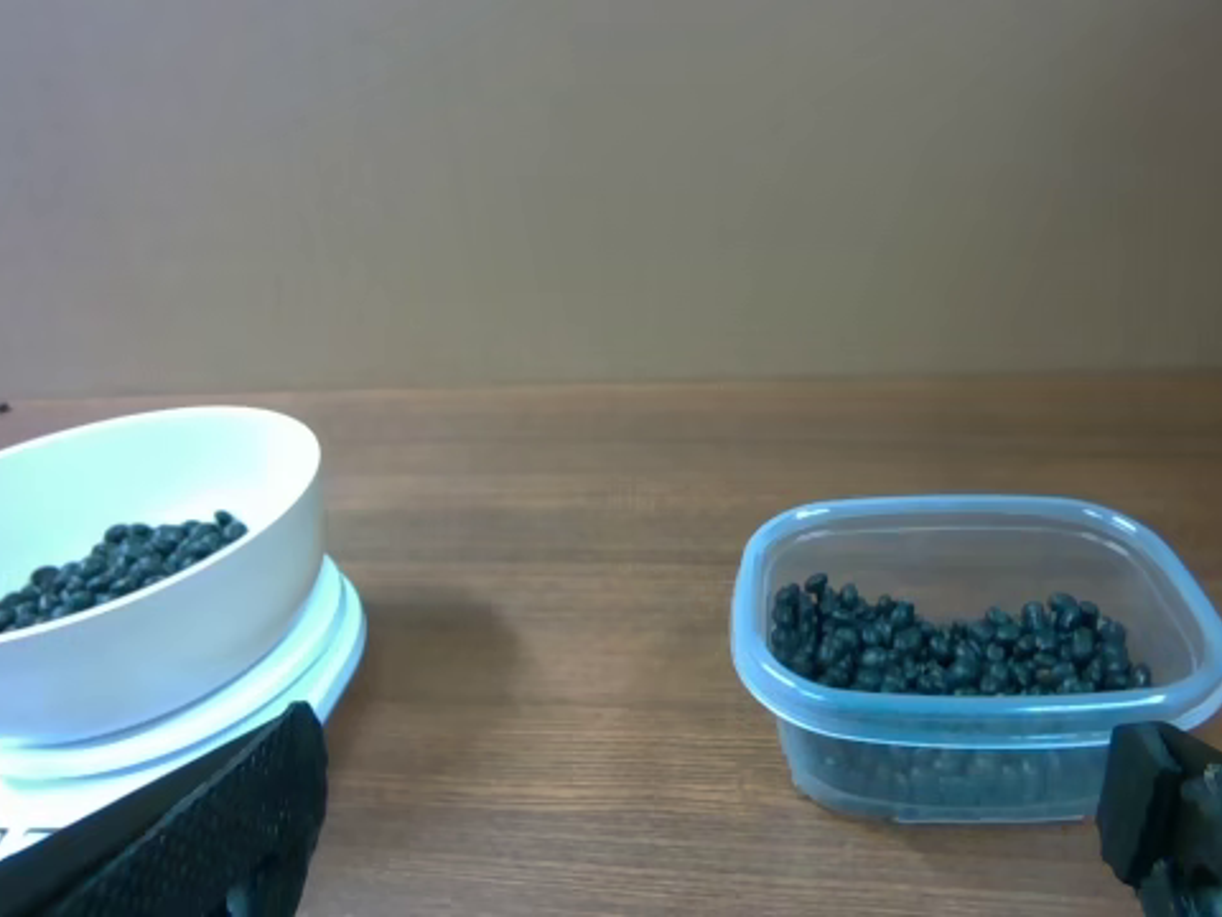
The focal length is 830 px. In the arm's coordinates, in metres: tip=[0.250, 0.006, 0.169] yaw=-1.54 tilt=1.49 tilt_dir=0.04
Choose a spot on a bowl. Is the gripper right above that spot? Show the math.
Bowl: pixel (54, 683)
Going straight down, the gripper lands: below the image
Error right in the image ≈ -0.219 m
Error up in the image ≈ 0.123 m
Image right, in the arm's axes = (cos(yaw), sin(yaw)) = (cos(-1.54), sin(-1.54)) = (0.031, -1.000)
Image up, in the arm's axes = (-sin(yaw), cos(yaw)) = (1.000, 0.031)
Move = error right × image right + error up × image up = -0.219 × (0.031, -1.000) + 0.123 × (1.000, 0.031) = (0.116, 0.223) m
Target = tip + move = (0.250, 0.006) + (0.116, 0.223) = (0.366, 0.229) m
Distance to move = √(0.116² + 0.223²) = 0.251 m
Lined up (within 0.02 m)? 0.251 ≥ 0.02, so no
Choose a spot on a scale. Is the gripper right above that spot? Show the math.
Scale: pixel (8, 790)
Going straight down, the gripper lands: below the image
Error right in the image ≈ -0.264 m
Error up in the image ≈ 0.127 m
Image right, in the arm's axes = (cos(yaw), sin(yaw)) = (cos(-1.54), sin(-1.54)) = (0.031, -1.000)
Image up, in the arm's axes = (-sin(yaw), cos(yaw)) = (1.000, 0.031)
Move = error right × image right + error up × image up = -0.264 × (0.031, -1.000) + 0.127 × (1.000, 0.031) = (0.119, 0.268) m
Target = tip + move = (0.250, 0.006) + (0.119, 0.268) = (0.369, 0.274) m
Distance to move = √(0.119² + 0.268²) = 0.293 m
Lined up (within 0.02 m)? 0.293 ≥ 0.02, so no
